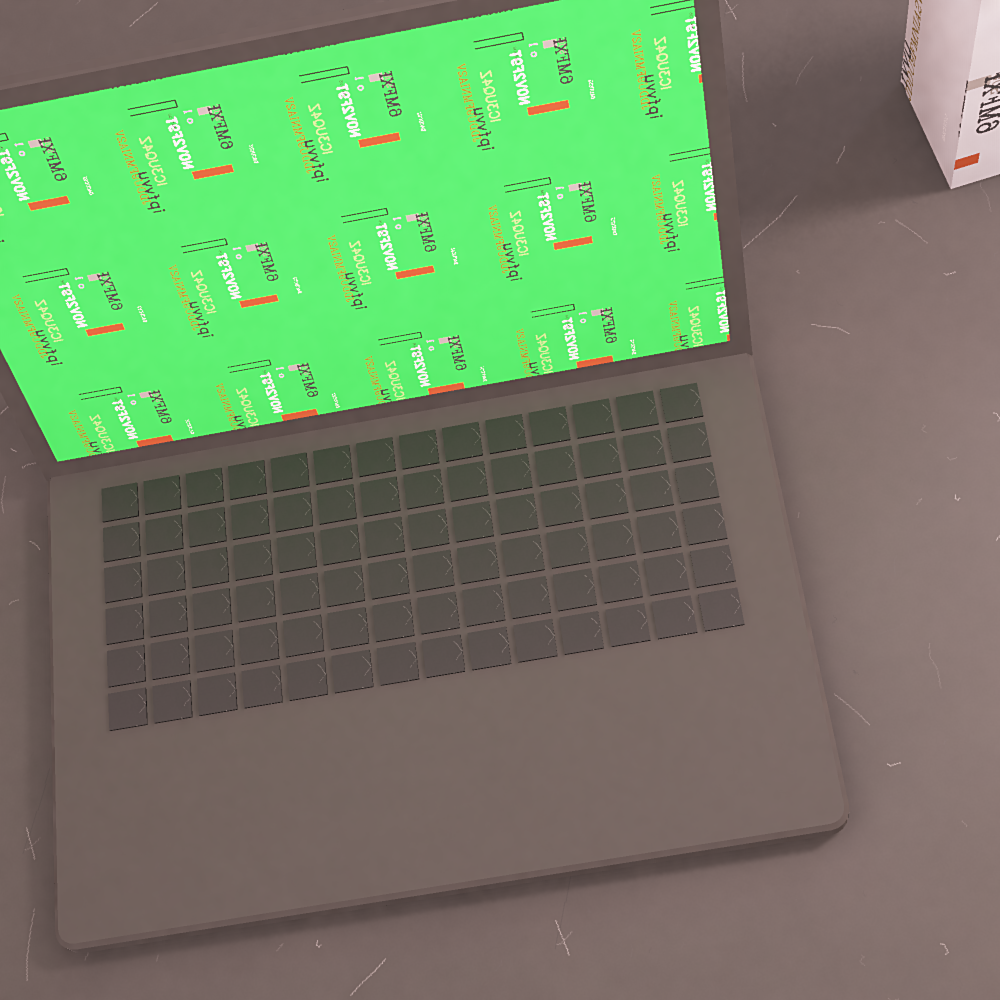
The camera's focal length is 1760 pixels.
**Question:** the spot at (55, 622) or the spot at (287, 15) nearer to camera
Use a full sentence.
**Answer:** In the depth comparison of the spot at (55, 622) and the spot at (287, 15), the closer one is the spot at (55, 622).

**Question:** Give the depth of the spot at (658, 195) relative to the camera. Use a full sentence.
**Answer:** Measured from the camera, the spot at (658, 195) is 691 mm away.

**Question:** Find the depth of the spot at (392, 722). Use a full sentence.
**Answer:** The distance between the camera and the spot at (392, 722) comes out to 709 mm.

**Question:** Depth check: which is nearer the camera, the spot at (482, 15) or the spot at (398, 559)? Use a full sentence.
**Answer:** Comparing how far the spot at (482, 15) and the spot at (398, 559) are from the camera, the nearer is the spot at (482, 15).

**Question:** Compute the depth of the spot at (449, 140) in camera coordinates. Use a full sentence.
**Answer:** The image puts the spot at (449, 140) at a depth of 666 mm.

